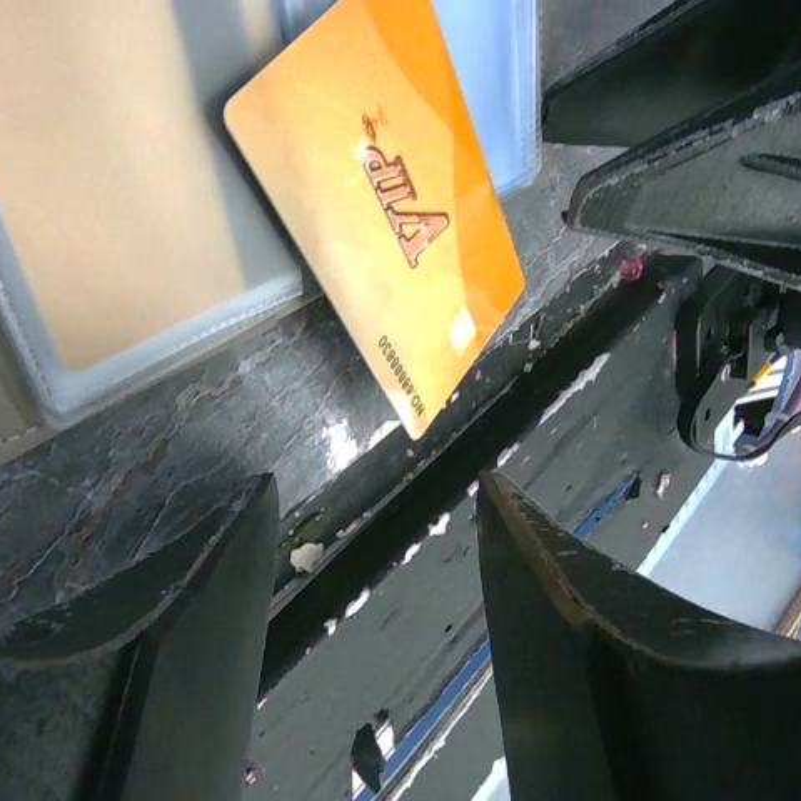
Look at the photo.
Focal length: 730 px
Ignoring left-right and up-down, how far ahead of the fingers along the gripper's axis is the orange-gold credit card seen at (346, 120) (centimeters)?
About 4.1 cm, forward only.
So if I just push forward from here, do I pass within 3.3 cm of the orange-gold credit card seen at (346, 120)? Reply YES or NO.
NO
